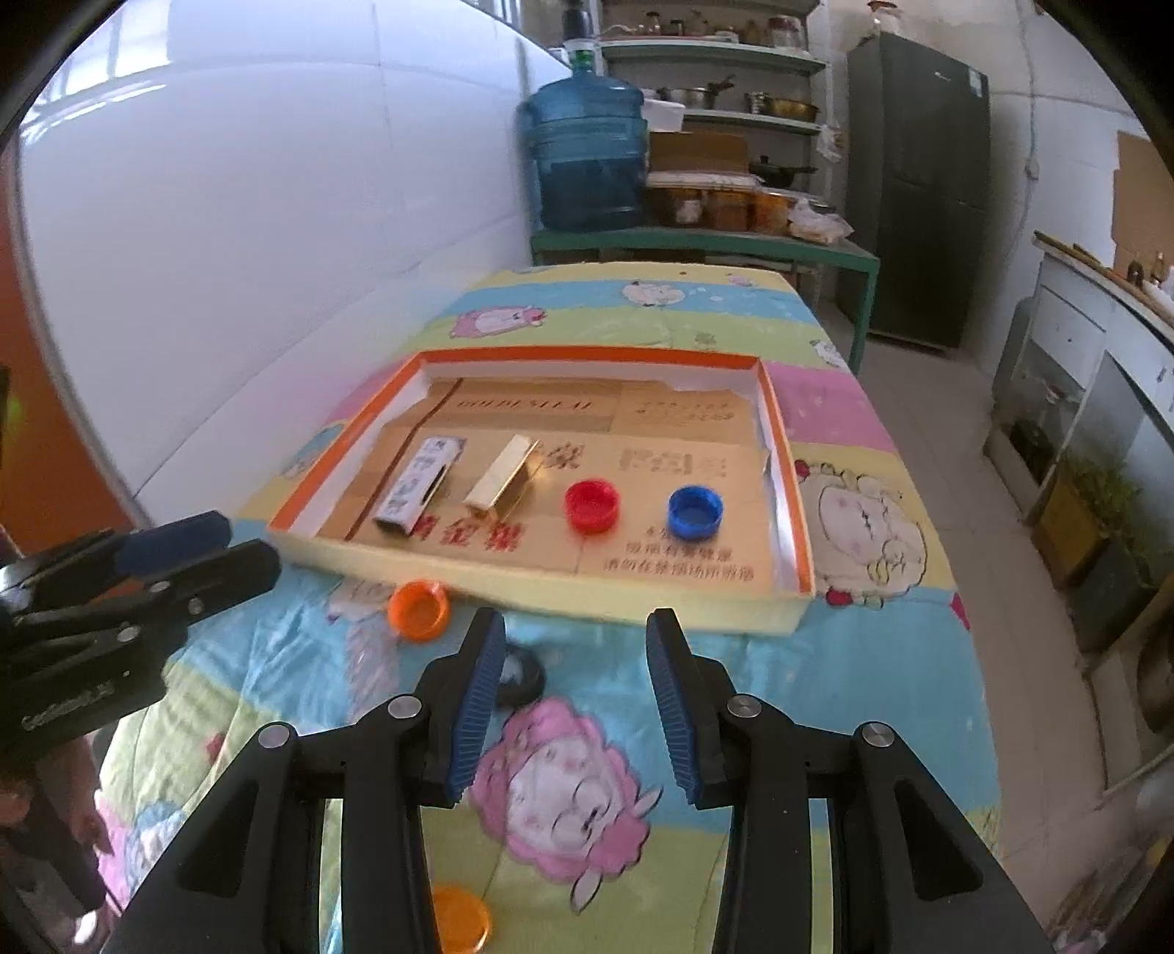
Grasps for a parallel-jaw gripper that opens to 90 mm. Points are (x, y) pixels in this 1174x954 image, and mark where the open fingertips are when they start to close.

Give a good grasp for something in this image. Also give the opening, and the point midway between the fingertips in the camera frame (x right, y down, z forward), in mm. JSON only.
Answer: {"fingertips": [[649, 515], [738, 528]], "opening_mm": 51, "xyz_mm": [64, 11, 247]}

